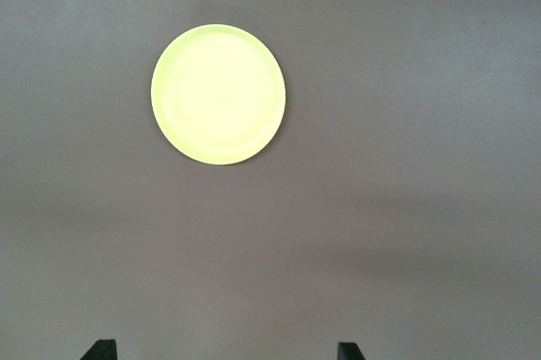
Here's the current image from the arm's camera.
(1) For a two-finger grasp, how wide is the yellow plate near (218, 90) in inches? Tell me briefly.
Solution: roughly 7.3 inches
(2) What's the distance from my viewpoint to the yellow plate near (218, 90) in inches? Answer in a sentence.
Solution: I'd estimate 20.6 inches.
